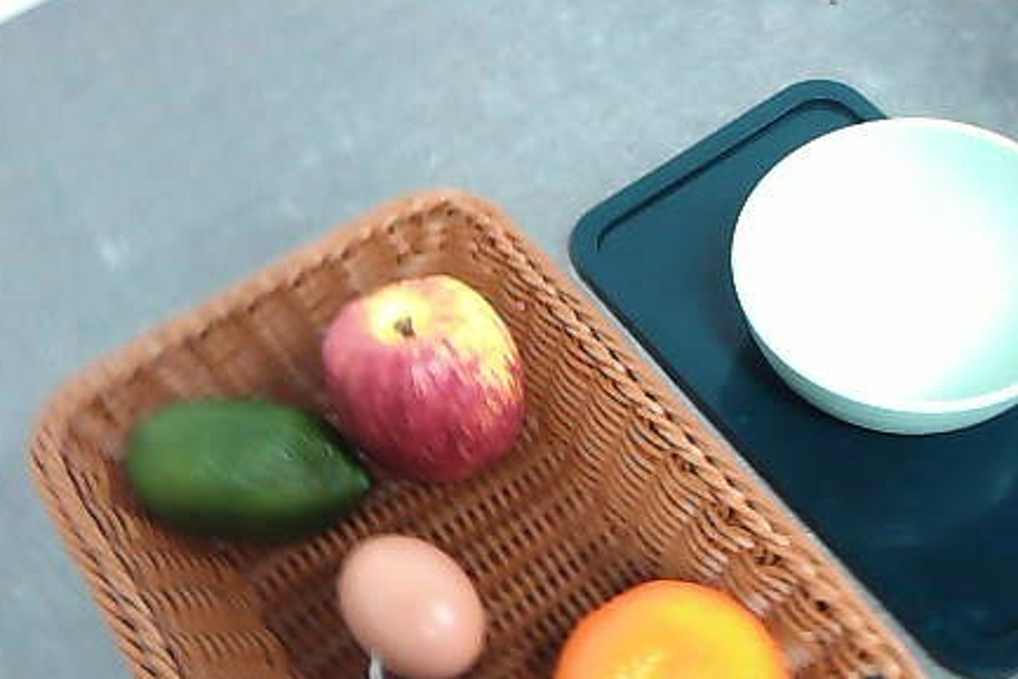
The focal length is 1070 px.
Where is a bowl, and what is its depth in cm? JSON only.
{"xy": [920, 261], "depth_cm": 46.0}
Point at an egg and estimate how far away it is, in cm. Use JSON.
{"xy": [412, 612], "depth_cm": 36.1}
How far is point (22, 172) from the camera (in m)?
0.541
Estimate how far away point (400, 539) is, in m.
0.384
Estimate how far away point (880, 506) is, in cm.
42.1
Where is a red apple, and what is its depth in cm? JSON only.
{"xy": [419, 355], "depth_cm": 37.1}
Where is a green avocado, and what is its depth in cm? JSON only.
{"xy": [257, 471], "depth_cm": 38.0}
